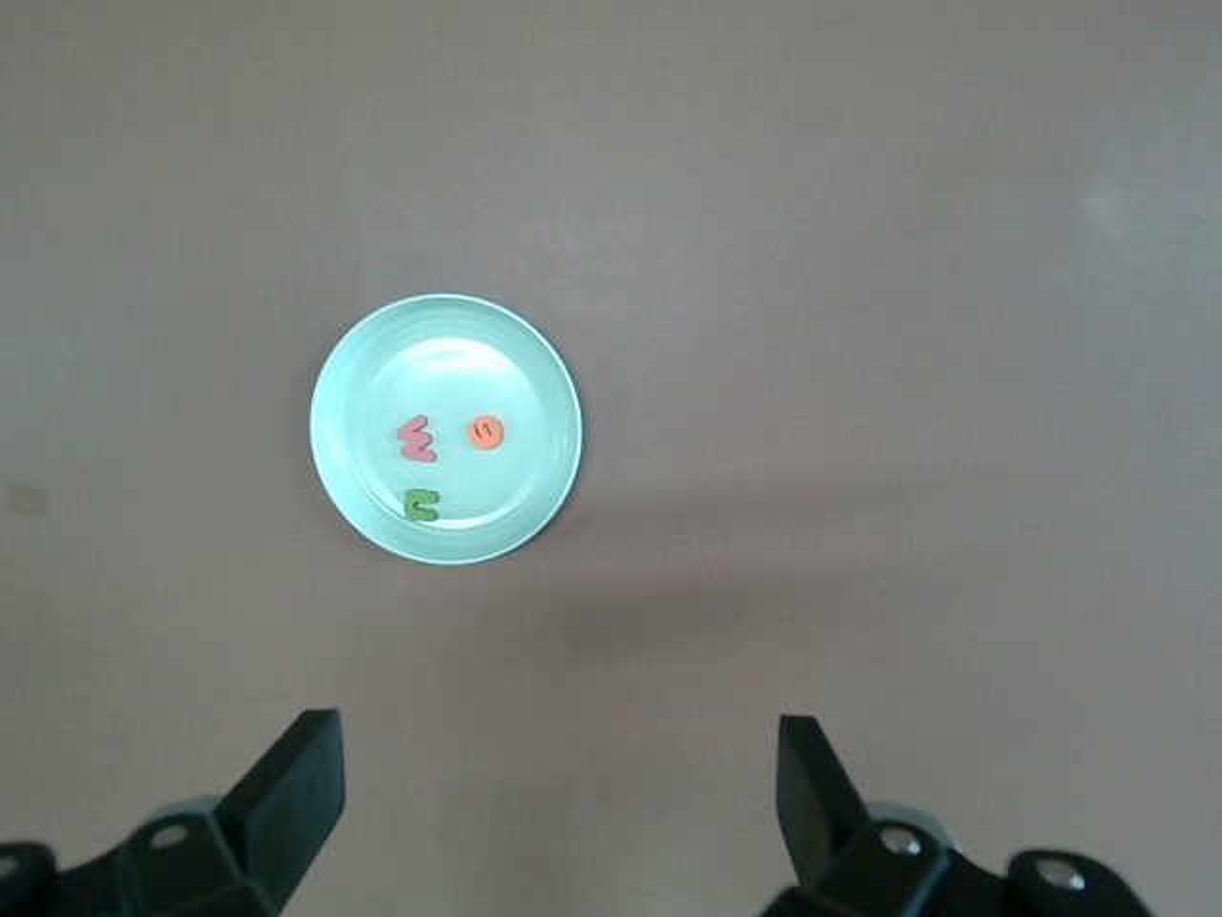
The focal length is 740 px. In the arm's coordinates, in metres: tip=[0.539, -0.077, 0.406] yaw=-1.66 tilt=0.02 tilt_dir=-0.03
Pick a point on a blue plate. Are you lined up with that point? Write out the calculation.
Blue plate: at (443, 411)
Spot straight below the gripper: (597, 486)
Offset right in the image ≈ -0.116 m
Offset up in the image ≈ 0.059 m
Image right, in the arm's axes = (cos(yaw), sin(yaw)) = (cos(-1.66), sin(-1.66)) = (-0.089, -0.996)
Image up, in the arm's axes = (-sin(yaw), cos(yaw)) = (0.996, -0.089)
Move = offset right × image right + offset up × image up = -0.116 × (-0.089, -0.996) + 0.059 × (0.996, -0.089) = (0.069, 0.110) m
Goal = tip + move = (0.539, -0.077) + (0.069, 0.110) = (0.608, 0.033) m
Distance to move = √(0.069² + 0.110²) = 0.130 m
Lined up (within 0.02 m)? 0.130 ≥ 0.02, so no
